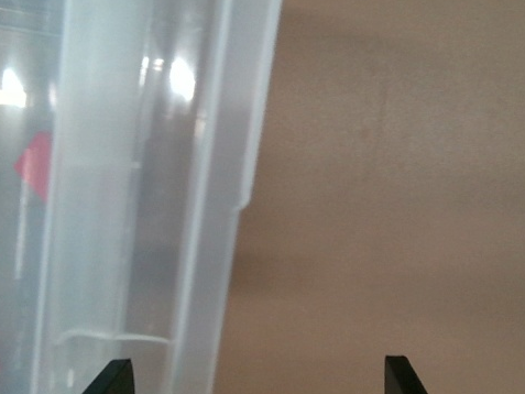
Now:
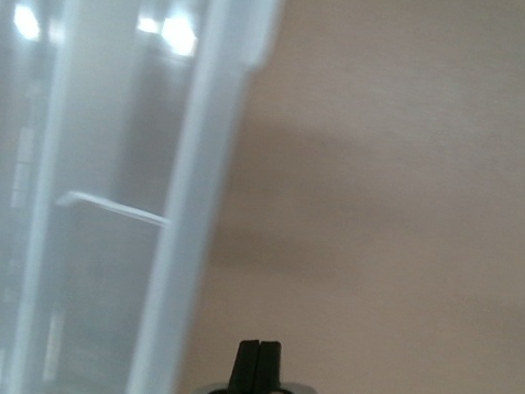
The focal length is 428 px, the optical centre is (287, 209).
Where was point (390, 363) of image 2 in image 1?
out of view
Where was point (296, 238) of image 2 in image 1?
[490, 304]
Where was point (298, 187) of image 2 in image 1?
[490, 259]
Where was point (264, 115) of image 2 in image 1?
[457, 199]
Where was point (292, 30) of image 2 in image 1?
[477, 121]
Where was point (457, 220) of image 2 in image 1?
out of view
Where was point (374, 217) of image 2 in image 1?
out of view
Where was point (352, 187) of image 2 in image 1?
out of view
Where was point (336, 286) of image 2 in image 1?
out of view
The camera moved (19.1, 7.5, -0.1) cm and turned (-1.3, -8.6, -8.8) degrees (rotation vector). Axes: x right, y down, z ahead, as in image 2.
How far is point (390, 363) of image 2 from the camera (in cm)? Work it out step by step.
In image 1: out of view, so can't triangulate
Depth ≈ 32.3 cm
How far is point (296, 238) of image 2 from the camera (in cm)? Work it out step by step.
In image 1: (490, 304)
Lens distortion: small
Without the rotation = (490, 304) rotated by (1.3, 8.6, 8.8) degrees = (555, 339)
Disparity in x = 555 - 296 = 259 px
Pixels from centre = 555 - 287 = 268 px
Depth = (focal length · move right - pixels from centre · move ahead) / disparity = (428 · 19.1 - 268 · (-0.1)) / 259 = (8174.8 - (-26.8)) / 259 = 8201.6 / 259 = 31.7 cm
